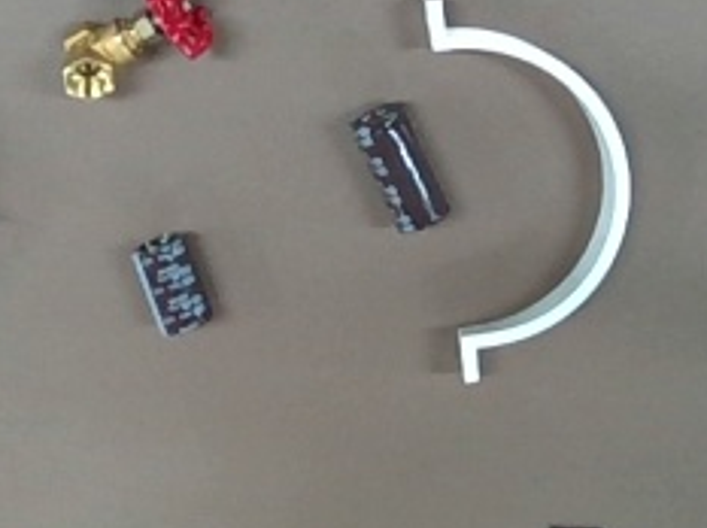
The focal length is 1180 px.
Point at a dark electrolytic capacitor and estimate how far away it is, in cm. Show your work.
Location: (386, 135)
Edges: (375, 108), (425, 226)
Span in pixels = √((425 − 375)² + (226 − 108)²) = 128 px
Real span ≈ 6.5 cm
Distance from the camera = focal length × real span / span in pixels = 1180 × 6.5 / 128 = 59.9 cm
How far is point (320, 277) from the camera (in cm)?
62.5
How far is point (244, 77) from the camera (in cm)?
60.7
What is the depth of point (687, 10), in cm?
58.9
